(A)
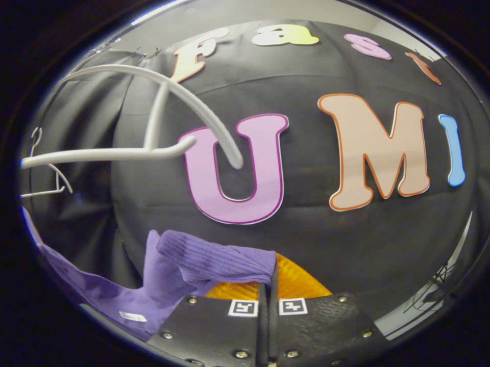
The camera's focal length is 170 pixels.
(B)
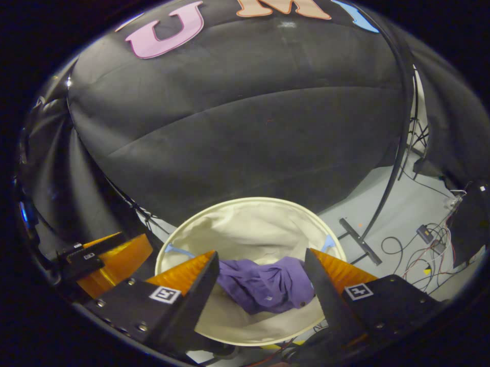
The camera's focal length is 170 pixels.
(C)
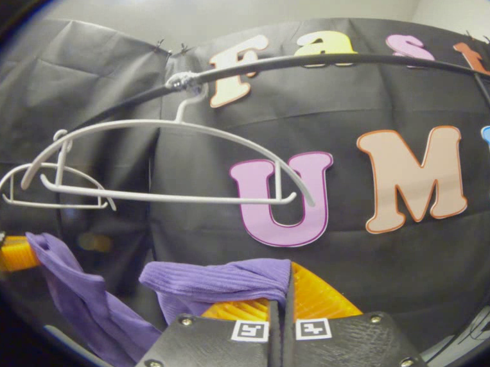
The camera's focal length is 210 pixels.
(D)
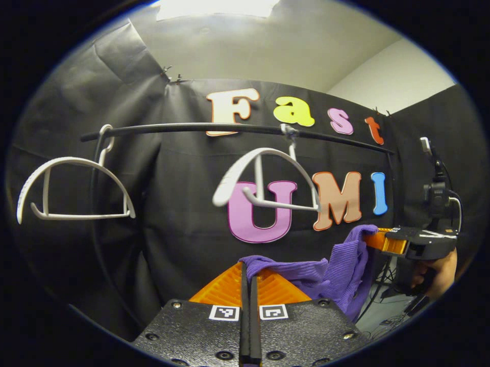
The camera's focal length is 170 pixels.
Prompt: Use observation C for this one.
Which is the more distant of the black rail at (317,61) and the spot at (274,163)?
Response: the spot at (274,163)

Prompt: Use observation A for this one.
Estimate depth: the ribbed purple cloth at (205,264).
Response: 9.8 cm

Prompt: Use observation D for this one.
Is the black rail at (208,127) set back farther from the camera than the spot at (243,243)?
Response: no

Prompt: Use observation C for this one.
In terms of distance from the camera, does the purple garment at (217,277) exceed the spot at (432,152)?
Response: no

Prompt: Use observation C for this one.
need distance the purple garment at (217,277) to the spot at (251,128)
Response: 57.2 cm

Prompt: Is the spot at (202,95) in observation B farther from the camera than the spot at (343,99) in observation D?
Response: no

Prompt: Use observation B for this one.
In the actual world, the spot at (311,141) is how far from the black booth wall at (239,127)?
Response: 26.2 cm

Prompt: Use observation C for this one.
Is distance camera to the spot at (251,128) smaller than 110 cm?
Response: yes

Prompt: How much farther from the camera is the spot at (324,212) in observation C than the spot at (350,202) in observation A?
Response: 19.6 cm

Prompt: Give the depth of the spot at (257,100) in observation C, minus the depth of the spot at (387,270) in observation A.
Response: 35.0 cm

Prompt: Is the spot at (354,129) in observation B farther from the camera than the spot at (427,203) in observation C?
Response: yes

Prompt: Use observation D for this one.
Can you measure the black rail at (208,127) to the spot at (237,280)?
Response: 25.2 cm

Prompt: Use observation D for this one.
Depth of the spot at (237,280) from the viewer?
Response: 10.2 cm

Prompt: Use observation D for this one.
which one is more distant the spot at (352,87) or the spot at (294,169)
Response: the spot at (352,87)

